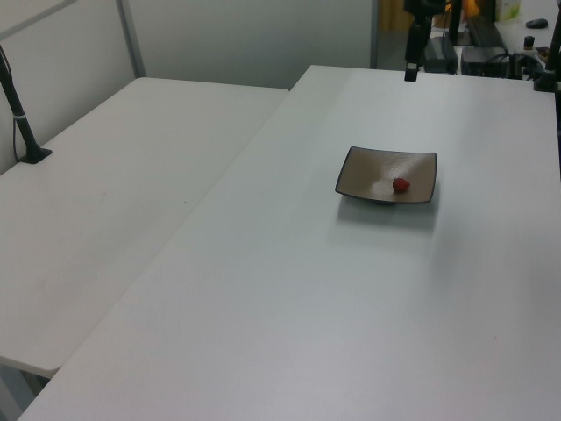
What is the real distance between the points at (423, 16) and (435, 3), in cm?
2.6
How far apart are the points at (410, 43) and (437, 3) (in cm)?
8.0
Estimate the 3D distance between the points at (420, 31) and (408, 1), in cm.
6.4
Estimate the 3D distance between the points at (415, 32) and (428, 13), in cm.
4.3
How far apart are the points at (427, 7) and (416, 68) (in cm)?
10.5
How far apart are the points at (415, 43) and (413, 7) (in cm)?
6.5
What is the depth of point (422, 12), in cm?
93.0
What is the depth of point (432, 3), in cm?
92.0
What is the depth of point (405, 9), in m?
0.950
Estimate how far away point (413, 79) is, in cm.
97.8
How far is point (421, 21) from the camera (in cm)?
93.8
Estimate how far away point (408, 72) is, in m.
0.973
